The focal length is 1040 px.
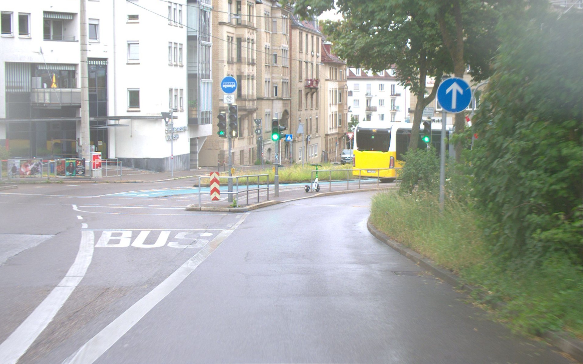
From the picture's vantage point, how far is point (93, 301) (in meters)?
11.6

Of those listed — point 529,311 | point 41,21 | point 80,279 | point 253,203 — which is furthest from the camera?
point 41,21

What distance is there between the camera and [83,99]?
67115mm

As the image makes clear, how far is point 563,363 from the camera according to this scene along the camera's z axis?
818 centimetres

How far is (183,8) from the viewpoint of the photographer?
241 ft

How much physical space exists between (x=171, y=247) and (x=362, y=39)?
1187 centimetres

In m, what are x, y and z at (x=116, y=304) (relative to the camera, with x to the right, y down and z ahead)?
(-1.89, 1.37, 11.36)

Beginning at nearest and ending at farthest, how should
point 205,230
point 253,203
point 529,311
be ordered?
point 529,311 → point 205,230 → point 253,203

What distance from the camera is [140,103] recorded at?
7716 centimetres

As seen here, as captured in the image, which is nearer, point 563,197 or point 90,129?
point 563,197

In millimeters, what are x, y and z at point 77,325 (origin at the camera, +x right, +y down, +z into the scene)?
(-2020, 1395, 9925)

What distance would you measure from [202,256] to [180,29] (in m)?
57.4

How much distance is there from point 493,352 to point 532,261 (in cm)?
399

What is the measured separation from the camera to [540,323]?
360 inches

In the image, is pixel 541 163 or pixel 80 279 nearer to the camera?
pixel 541 163

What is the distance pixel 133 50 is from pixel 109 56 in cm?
184

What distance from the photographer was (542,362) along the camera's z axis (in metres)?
8.32

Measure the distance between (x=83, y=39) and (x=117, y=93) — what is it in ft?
15.2

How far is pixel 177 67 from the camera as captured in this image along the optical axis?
236 feet

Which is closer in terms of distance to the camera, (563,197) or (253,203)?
(563,197)

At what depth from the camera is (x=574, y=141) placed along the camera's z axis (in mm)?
11256

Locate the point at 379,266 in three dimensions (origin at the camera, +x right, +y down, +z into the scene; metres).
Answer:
(1.35, 1.32, 15.71)

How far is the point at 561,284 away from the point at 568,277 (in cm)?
39
